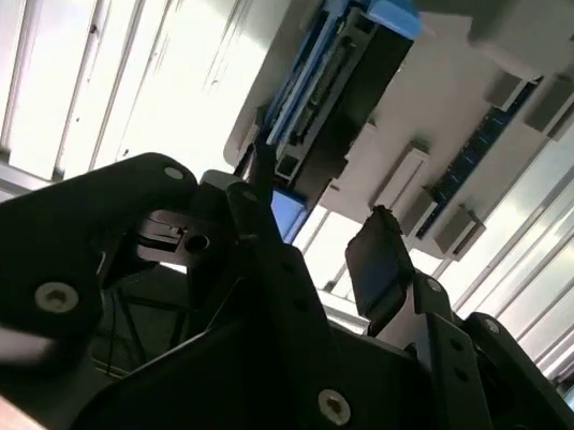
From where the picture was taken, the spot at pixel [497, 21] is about 148 millimeters away.
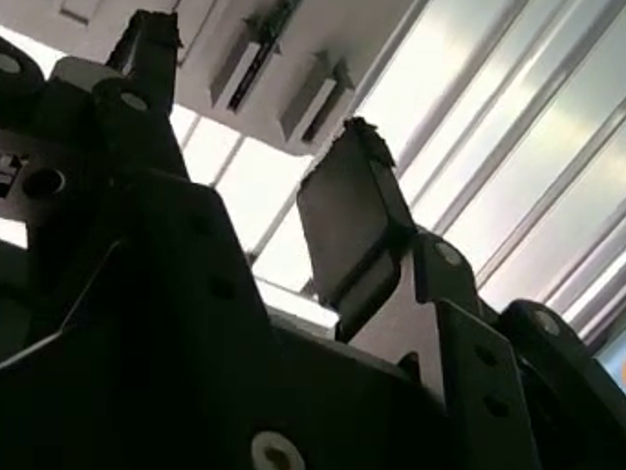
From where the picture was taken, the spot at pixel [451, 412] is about 87 millimeters away.
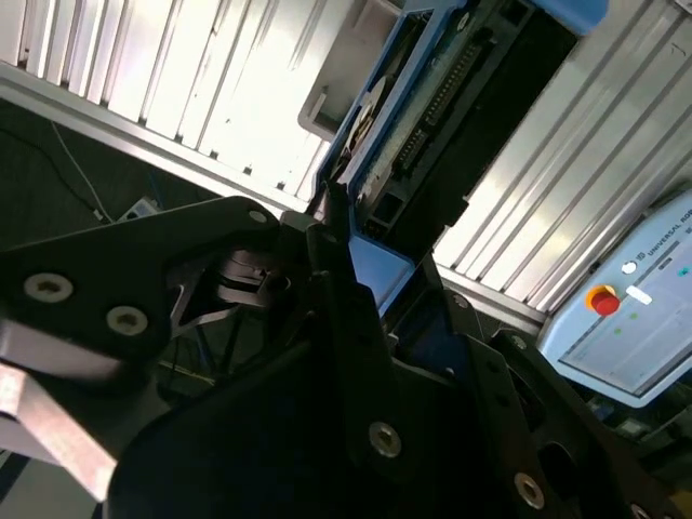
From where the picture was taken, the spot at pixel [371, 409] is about 67 millimeters away.
